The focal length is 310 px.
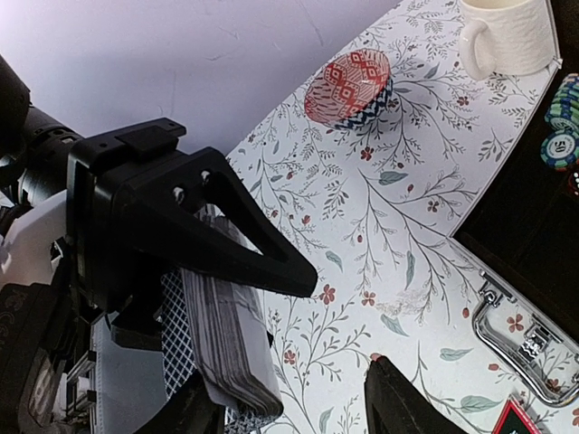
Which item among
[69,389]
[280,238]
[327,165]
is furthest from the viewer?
[69,389]

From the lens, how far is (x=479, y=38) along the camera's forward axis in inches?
8.89

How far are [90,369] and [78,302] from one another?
0.779 meters

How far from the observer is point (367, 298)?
0.883ft

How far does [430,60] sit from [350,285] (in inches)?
11.60

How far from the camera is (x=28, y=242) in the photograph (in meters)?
0.081

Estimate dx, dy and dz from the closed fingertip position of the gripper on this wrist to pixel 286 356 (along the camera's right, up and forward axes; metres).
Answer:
(-0.006, -0.094, 0.204)

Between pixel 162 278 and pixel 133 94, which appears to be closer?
pixel 162 278

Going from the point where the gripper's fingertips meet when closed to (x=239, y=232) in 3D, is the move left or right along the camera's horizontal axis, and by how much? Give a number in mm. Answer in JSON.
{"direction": "left", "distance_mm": 24}

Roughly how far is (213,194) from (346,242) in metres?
0.200

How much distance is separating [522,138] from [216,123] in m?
0.520

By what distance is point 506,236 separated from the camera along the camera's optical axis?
0.190 metres

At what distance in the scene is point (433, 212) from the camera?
26.1 centimetres

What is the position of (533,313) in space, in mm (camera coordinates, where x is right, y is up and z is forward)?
(156, -63, 149)

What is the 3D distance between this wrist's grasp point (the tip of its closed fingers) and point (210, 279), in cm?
4.3

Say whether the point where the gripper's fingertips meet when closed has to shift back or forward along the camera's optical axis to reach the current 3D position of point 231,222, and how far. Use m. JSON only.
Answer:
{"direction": "forward", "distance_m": 0.044}

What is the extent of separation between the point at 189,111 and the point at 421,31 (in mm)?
427

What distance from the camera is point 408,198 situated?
0.284 metres

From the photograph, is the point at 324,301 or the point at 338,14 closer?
the point at 324,301

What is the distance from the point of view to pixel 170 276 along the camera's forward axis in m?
0.137

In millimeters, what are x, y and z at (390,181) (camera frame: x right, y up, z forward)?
(102, 35, 306)

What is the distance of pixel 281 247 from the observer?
126 mm

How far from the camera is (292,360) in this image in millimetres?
291

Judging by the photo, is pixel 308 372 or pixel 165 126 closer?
pixel 165 126

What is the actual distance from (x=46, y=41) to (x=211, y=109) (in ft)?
1.146

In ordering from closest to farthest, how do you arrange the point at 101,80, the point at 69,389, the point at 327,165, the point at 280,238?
the point at 280,238 < the point at 327,165 < the point at 101,80 < the point at 69,389

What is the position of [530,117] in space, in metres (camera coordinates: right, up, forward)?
(0.198, 0.080, 0.193)
